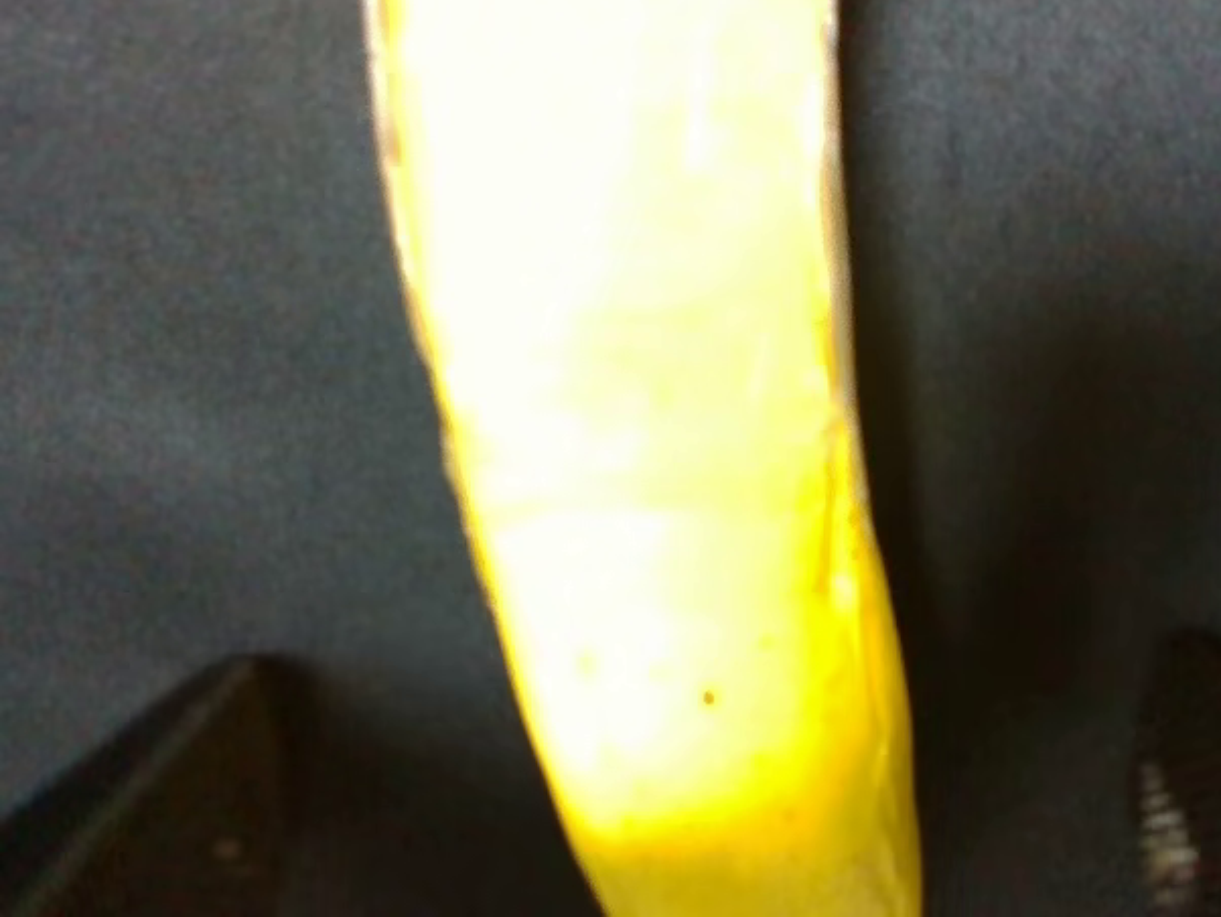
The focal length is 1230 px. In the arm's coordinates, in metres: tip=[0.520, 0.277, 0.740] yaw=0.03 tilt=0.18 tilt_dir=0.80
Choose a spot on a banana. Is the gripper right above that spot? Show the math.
Banana: at (664, 613)
Going straight down, the gripper lands at: (694, 737)
Error right in the image ≈ -0.007 m
Error up in the image ≈ 0.026 m
Image right, in the arm's axes = (cos(yaw), sin(yaw)) = (cos(0.03), sin(0.03)) = (1.000, 0.030)
Image up, in the arm's axes = (-sin(yaw), cos(yaw)) = (-0.030, 1.000)
Move = error right × image right + error up × image up = -0.007 × (1.000, 0.030) + 0.026 × (-0.030, 1.000) = (-0.008, 0.026) m
New position = tip + move = (0.520, 0.277) + (-0.008, 0.026) = (0.512, 0.303) m
Length of the move = √((-0.008)² + 0.026²) = 0.027 m
Lined up (within 0.02 m)? 0.027 ≥ 0.02, so no
